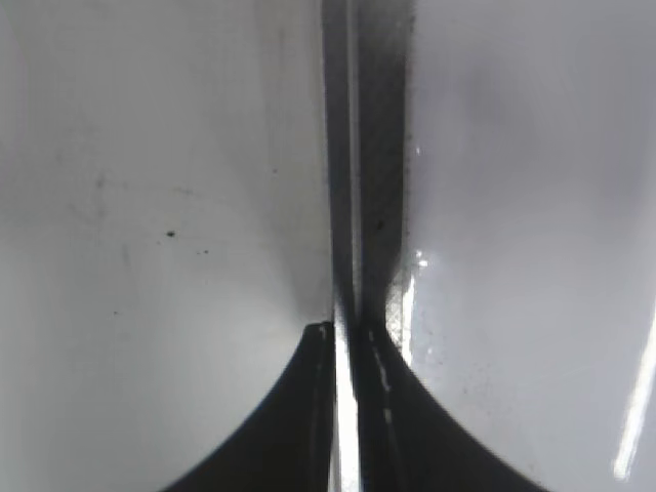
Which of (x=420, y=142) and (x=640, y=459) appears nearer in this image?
(x=420, y=142)

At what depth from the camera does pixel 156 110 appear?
0.105m

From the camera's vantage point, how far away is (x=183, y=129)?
4.18 inches

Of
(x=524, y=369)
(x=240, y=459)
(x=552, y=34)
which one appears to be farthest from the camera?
(x=524, y=369)

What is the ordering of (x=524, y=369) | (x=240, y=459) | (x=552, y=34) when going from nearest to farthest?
1. (x=240, y=459)
2. (x=552, y=34)
3. (x=524, y=369)

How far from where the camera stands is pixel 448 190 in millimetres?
111

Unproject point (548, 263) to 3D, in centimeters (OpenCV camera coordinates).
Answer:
(5.1, 0.8, 11.8)

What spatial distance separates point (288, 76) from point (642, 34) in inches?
2.72

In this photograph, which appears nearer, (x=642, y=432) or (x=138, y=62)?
(x=138, y=62)

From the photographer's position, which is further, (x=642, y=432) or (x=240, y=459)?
(x=642, y=432)

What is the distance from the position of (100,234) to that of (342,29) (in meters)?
0.071

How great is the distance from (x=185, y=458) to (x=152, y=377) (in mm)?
29

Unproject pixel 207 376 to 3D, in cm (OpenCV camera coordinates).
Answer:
(-3.2, 3.9, 13.3)

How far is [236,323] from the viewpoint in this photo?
127 millimetres

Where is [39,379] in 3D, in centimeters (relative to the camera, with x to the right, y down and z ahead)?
(-7.6, 3.9, 13.4)

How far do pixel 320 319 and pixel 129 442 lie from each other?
0.067 meters

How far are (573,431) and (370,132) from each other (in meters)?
0.100

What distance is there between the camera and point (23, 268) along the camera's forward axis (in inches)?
4.76

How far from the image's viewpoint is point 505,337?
0.413 feet

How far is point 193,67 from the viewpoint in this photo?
0.332 feet

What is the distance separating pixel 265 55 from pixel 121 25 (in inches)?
1.12

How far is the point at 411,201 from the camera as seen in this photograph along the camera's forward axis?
112 millimetres

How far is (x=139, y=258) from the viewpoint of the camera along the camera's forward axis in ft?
0.392
